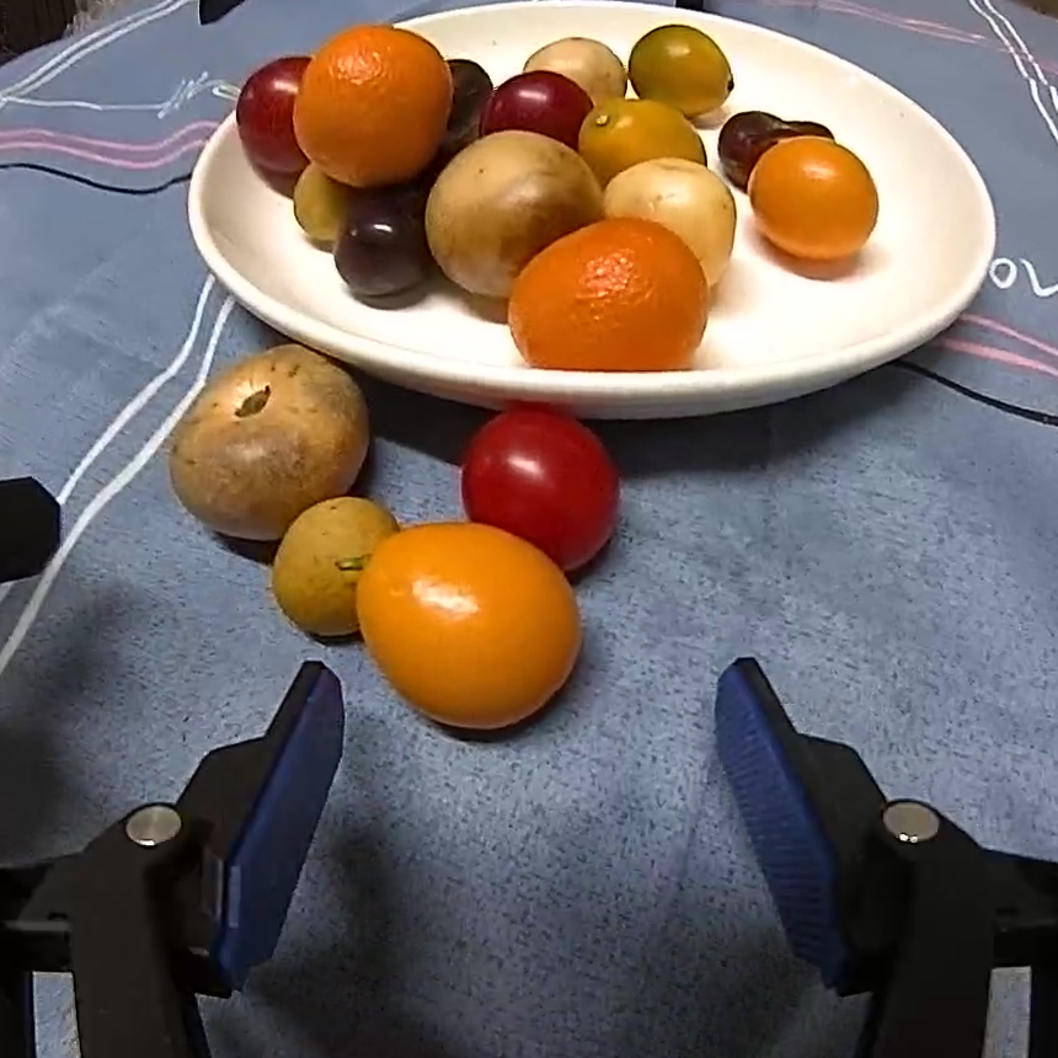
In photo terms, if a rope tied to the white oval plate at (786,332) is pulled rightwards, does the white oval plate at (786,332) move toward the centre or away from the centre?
away from the centre

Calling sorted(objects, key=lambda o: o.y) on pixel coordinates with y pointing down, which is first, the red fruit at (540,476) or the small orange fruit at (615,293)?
the small orange fruit

